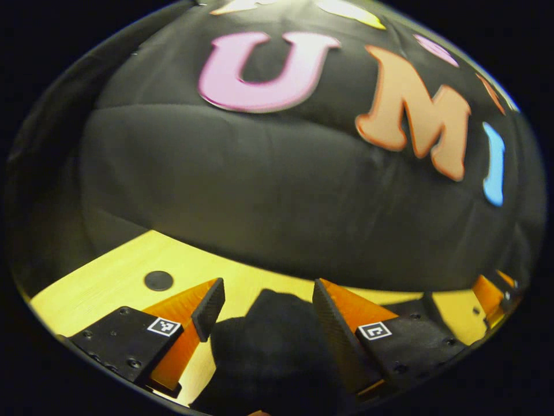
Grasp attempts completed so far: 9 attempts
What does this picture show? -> A wide-angle view from a gripper with black and orange fingers, over a pale yellow surface in front of black material with colourful letters on it.
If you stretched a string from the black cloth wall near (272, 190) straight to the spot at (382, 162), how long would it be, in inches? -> 8.3
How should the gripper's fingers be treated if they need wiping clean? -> Wipe gently while they're not moving.
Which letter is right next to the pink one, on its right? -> The orange M is next to the pink U.
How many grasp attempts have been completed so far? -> So far, 9 attempts have been completed.
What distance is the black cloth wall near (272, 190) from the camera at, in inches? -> 13.1
